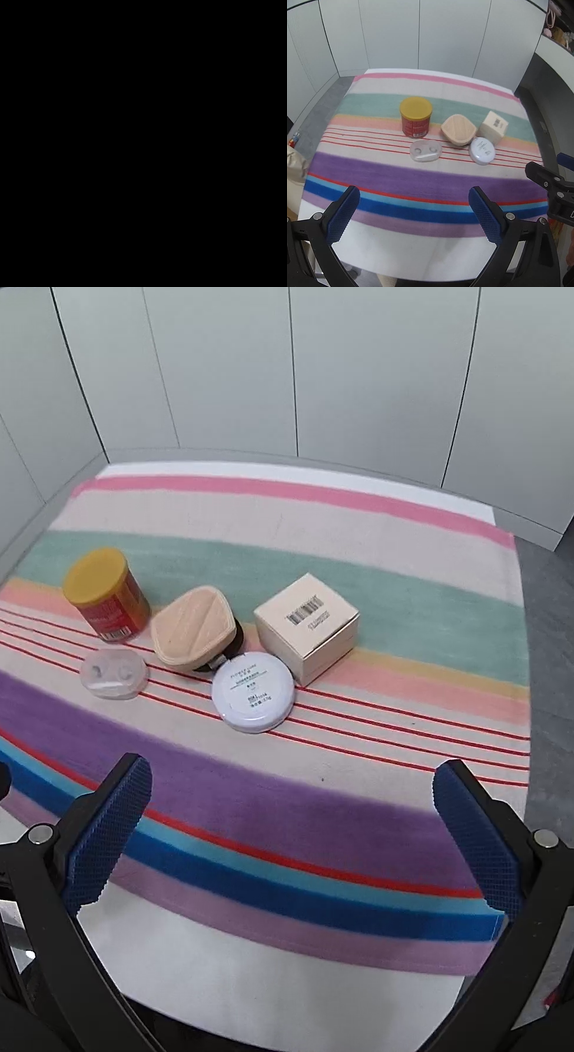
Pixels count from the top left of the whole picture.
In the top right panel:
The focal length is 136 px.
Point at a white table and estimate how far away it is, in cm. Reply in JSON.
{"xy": [406, 260], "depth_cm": 16.0}
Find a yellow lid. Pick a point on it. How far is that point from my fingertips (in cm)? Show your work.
Where the fingertips would meet: pixel (413, 184), depth ≈ 13.1 cm
Yellow lid: pixel (416, 107), depth ≈ 22.5 cm
Forward = object depth - fingertip depth = 22.5 - 13.1 = 9.4 cm
Right of the fingertips ≈ 0.4 cm
Down from the fingertips ≈ -10.6 cm
Total distance = √(forward² + right² + down²) = √(9.4² + 0.4² + (-10.6)²) = 14.2 cm
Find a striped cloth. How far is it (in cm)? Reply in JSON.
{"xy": [392, 176], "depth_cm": 22.9}
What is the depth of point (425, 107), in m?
0.226
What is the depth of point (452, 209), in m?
0.201
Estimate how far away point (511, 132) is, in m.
0.279
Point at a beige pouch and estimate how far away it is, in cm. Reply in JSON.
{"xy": [459, 130], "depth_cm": 23.8}
